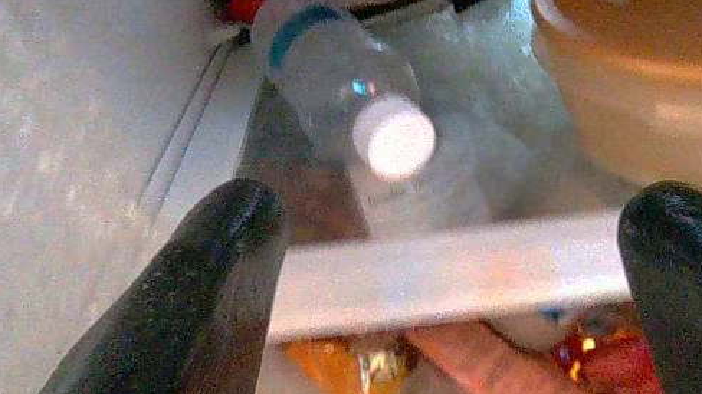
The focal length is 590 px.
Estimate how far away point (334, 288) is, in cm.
21.2
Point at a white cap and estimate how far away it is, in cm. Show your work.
Pixel: (393, 134)
Edges: (363, 107), (421, 165)
Span in pixels = √((421 - 363)² + (165 - 107)²) = 82 px
Real span ≈ 3.5 cm
Distance = focal length × real span / span in pixels = 590 × 3.5 / 82 = 25.2 cm
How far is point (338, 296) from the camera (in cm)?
21.1
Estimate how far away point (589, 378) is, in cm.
37.6
